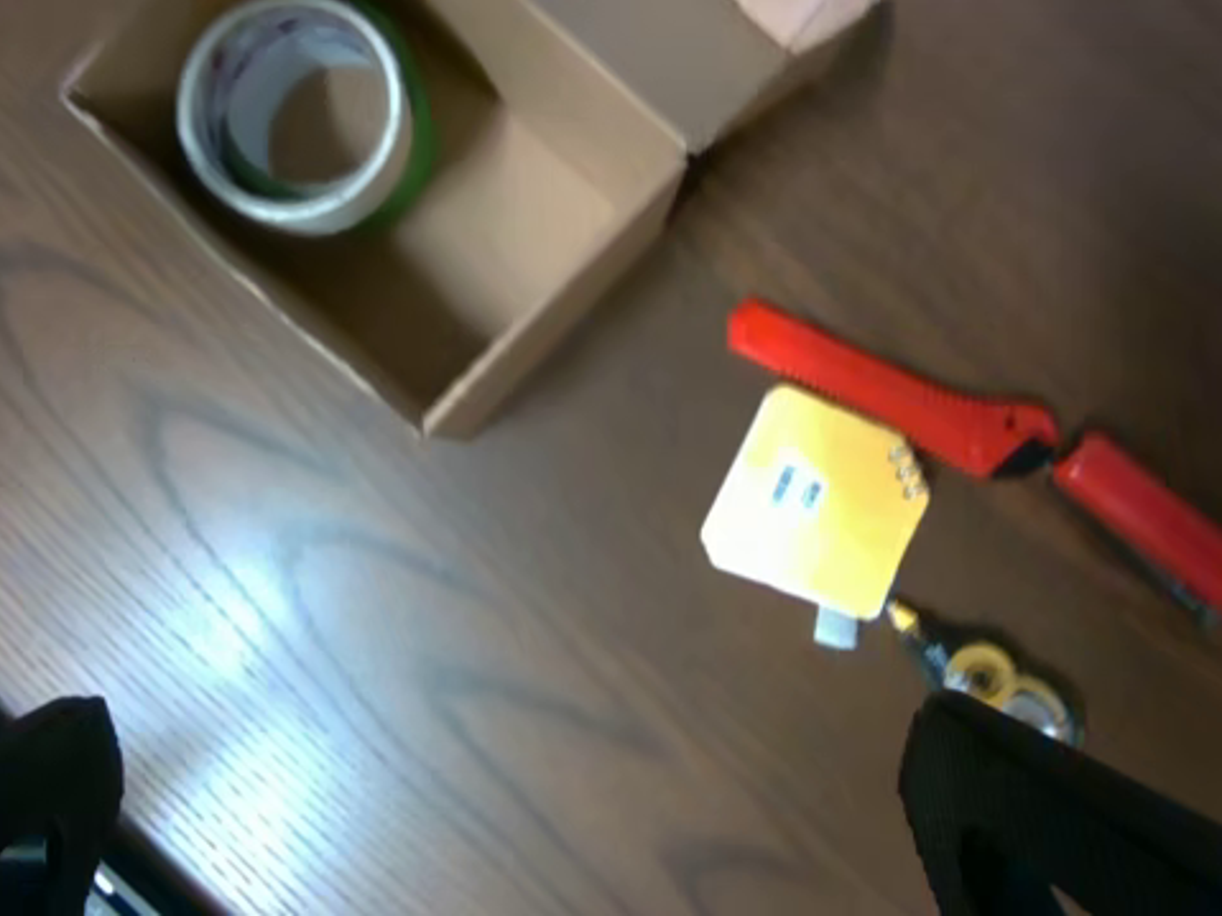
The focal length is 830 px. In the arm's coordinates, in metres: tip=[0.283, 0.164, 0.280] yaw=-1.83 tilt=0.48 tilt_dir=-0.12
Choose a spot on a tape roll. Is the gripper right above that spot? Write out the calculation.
Tape roll: at (248, 72)
Going straight down, the gripper lands at: (552, 559)
Offset right in the picture ~ -0.129 m
Offset up in the picture ~ 0.209 m
Picture right, in the arm's axes = (cos(yaw), sin(yaw)) = (cos(-1.83), sin(-1.83)) = (-0.256, -0.967)
Picture up, in the arm's axes = (-sin(yaw), cos(yaw)) = (0.967, -0.256)
Move = offset right * picture right + offset up * picture up = -0.129 * (-0.256, -0.967) + 0.209 * (0.967, -0.256) = (0.235, 0.071) m
New position = tip + move = (0.283, 0.164) + (0.235, 0.071) = (0.518, 0.235) m
Length of the move = sqrt(0.235**2 + 0.071**2) = 0.245 m
Lined up (within 0.02 m)? 0.245 >= 0.02, so no
